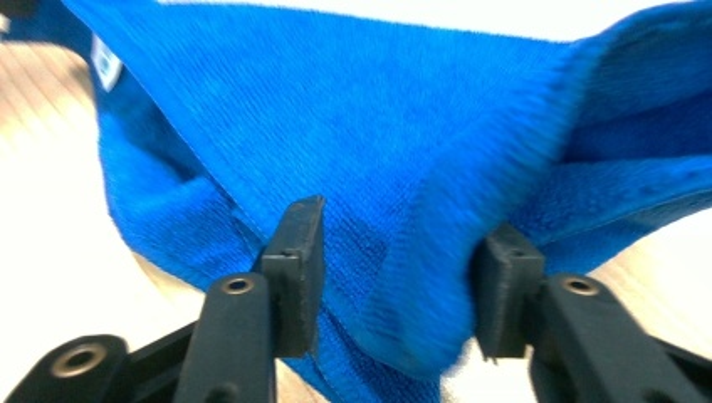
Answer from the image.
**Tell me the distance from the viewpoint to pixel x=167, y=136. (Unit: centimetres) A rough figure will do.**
It's 14 cm away.

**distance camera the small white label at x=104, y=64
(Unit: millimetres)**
Estimated at 156 mm.

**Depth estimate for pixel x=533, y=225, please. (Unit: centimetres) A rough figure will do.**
The depth is 10 cm.

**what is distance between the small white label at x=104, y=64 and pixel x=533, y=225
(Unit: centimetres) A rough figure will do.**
The distance is about 18 cm.

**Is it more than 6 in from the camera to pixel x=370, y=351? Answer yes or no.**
No.

